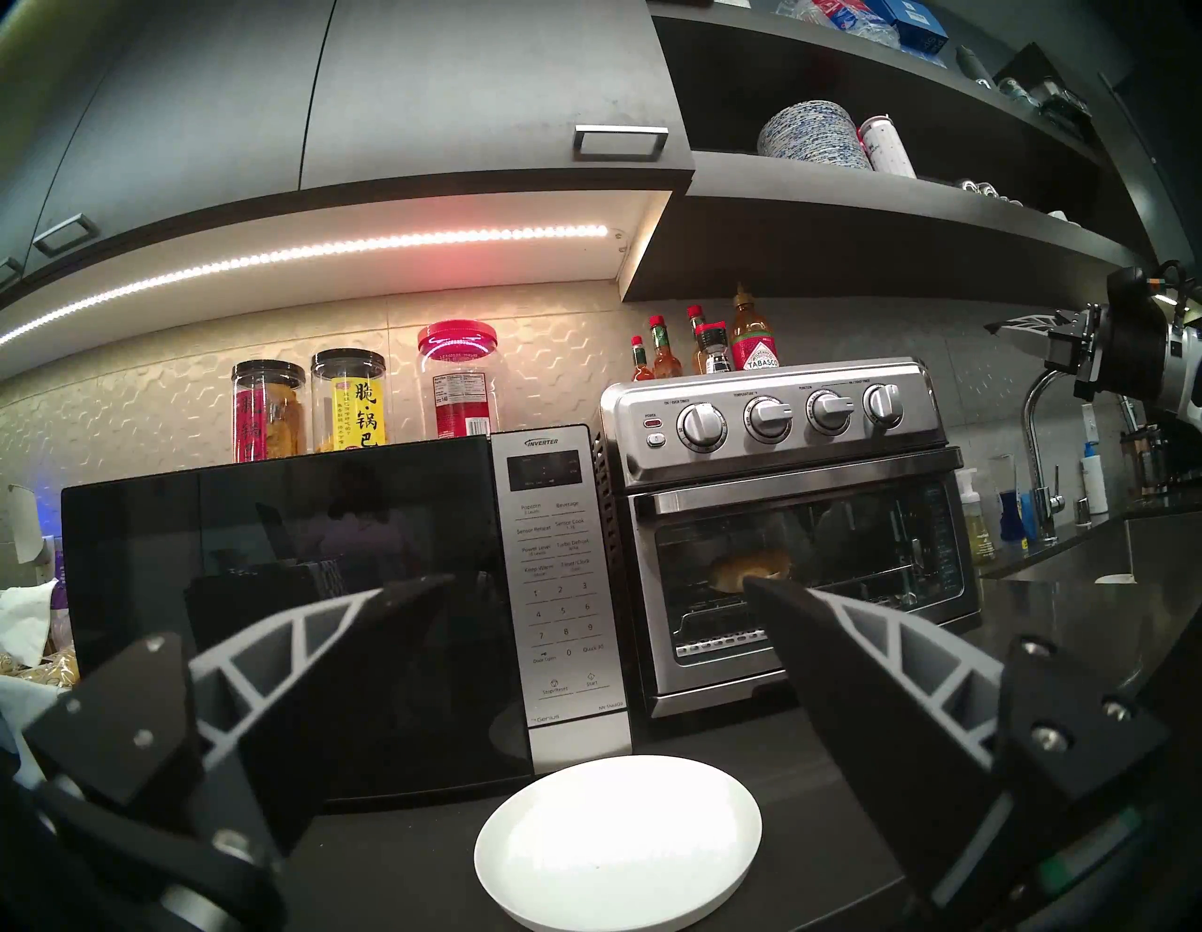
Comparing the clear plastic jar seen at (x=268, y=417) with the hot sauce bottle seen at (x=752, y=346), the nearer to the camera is the clear plastic jar.
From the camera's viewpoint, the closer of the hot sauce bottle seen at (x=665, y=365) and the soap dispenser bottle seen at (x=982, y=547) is the hot sauce bottle.
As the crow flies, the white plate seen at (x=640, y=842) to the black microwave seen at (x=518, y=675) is 15.3 cm.
